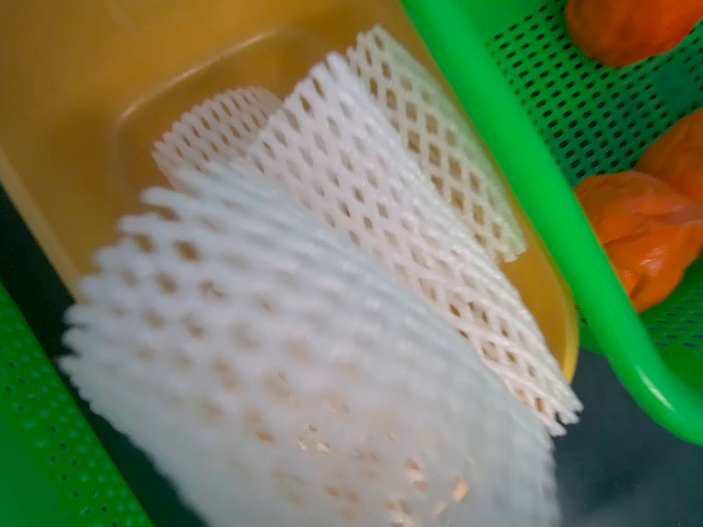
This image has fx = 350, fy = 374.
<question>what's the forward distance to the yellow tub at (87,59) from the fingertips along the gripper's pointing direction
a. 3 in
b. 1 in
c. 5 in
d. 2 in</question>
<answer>c</answer>
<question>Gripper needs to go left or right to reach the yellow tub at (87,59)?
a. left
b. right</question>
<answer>a</answer>
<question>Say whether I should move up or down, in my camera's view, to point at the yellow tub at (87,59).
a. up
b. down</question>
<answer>a</answer>
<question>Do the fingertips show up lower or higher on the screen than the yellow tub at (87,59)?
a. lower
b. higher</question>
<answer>a</answer>
